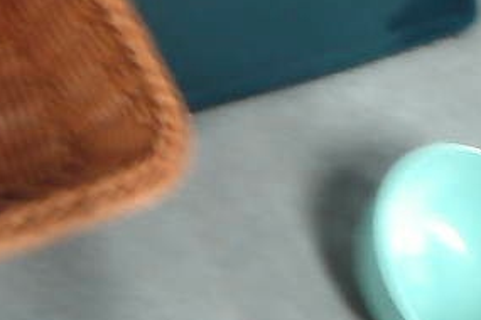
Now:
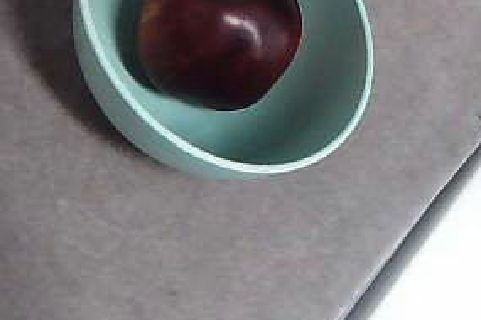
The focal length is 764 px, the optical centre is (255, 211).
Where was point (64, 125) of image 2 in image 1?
[330, 302]
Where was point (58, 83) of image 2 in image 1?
[331, 270]
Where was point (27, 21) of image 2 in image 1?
[320, 223]
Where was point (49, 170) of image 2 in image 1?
out of view
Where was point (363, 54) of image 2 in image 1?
out of view
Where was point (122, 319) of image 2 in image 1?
out of view
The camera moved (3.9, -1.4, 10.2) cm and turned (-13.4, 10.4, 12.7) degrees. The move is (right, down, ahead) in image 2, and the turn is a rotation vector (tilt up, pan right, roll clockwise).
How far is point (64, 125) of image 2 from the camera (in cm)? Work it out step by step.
Match in image 1: (330, 302)
Lens distortion: small
With the camera's turn undone = (330, 302) rotated by (13.4, -10.4, -12.7) degrees = (190, 120)
Shift in x = 190 − 64 = 126 px
Pixels from centre = 190 − 255 = -65 px
Depth = (focal length × move right − pixels from centre × move ahead) / shift = (764 × 3.9 − (-65) × 10.2) / 126 = (2979.6 − (-663)) / 126 = 3642.6 / 126 = 28.9 cm
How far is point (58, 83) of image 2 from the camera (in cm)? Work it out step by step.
Match in image 1: (331, 270)
Lens distortion: small
With the camera's turn undone = (331, 270) rotated by (13.4, -10.4, -12.7) degrees = (184, 88)
Shift in x = 184 − 58 = 126 px
Pixels from centre = 184 − 255 = -71 px
Depth = (focal length × move right − pixels from centre × move ahead) / shift = (764 × 3.9 − (-71) × 10.2) / 126 = (2979.6 − (-724.2)) / 126 = 3703.8 / 126 = 29.4 cm
